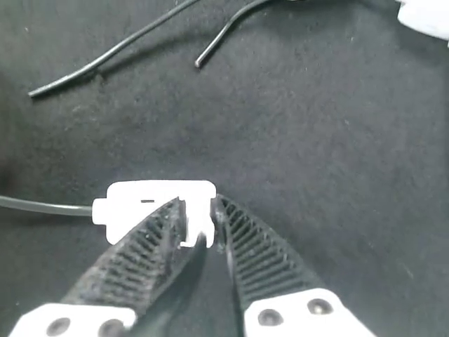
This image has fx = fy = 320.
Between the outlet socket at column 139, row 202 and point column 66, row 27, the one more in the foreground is the outlet socket at column 139, row 202.
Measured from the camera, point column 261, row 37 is 172 millimeters away.
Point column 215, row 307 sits 161 millimeters from the camera.
